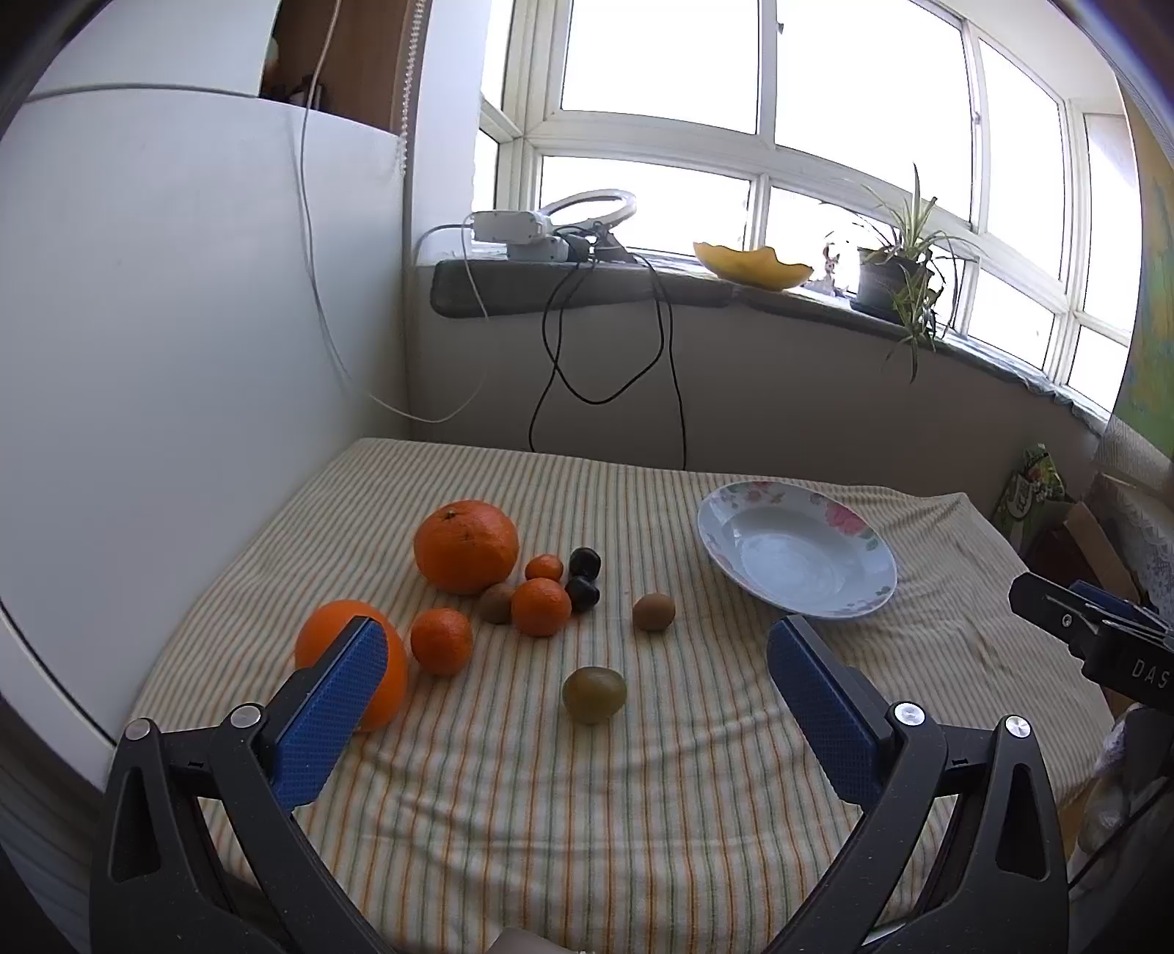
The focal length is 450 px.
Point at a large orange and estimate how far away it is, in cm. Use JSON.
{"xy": [467, 548], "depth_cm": 28.3}
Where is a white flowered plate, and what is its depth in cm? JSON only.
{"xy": [784, 541], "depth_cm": 36.7}
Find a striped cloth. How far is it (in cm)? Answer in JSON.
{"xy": [679, 826], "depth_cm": 17.0}
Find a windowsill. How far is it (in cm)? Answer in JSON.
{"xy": [511, 286], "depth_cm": 56.5}
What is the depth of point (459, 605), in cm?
29.8
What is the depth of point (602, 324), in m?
0.582
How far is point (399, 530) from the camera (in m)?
0.362
